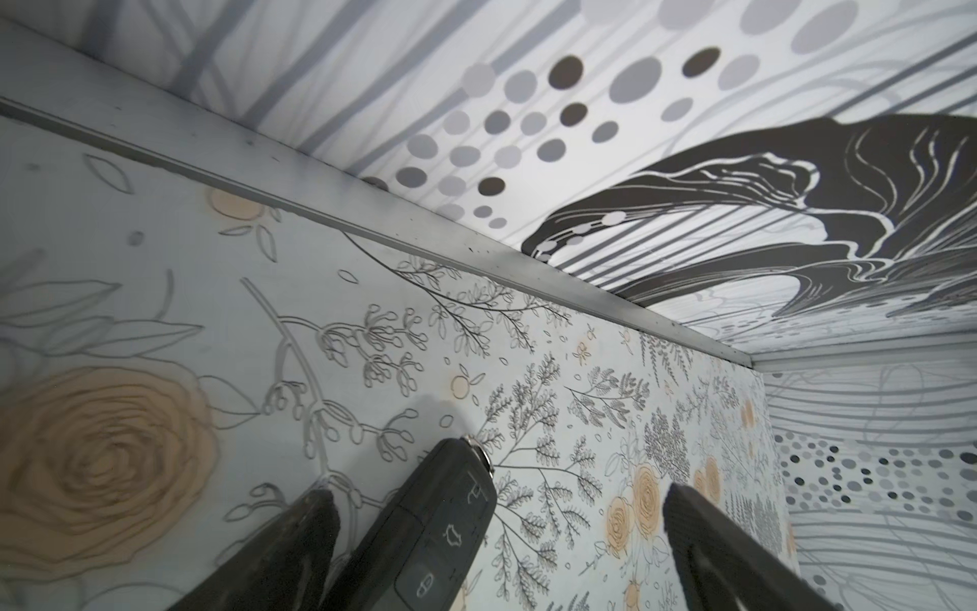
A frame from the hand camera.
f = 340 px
- What lateral offset separates the black car key at <438, 533> from the gripper's fingertips?
- 1.7 centimetres left
- In the wrist cam view, is the black car key at <438, 533> up or down from where the gripper points, and by how much?
- 1.9 centimetres down
